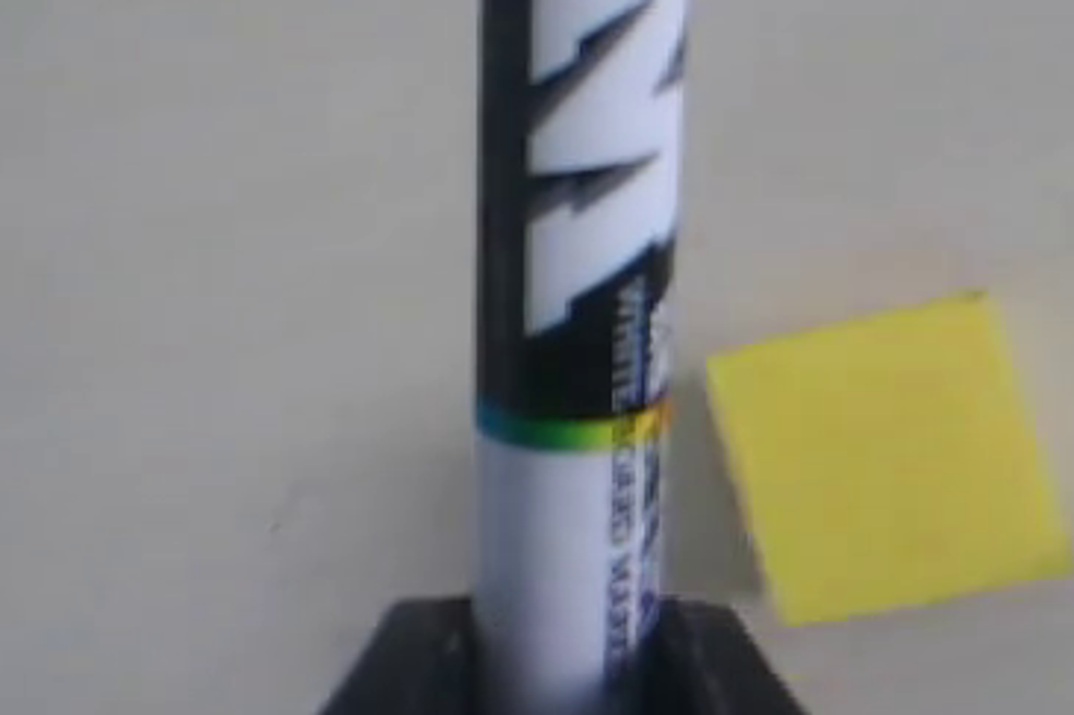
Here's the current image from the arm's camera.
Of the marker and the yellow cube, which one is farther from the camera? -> the yellow cube
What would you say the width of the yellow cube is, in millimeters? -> about 61 mm
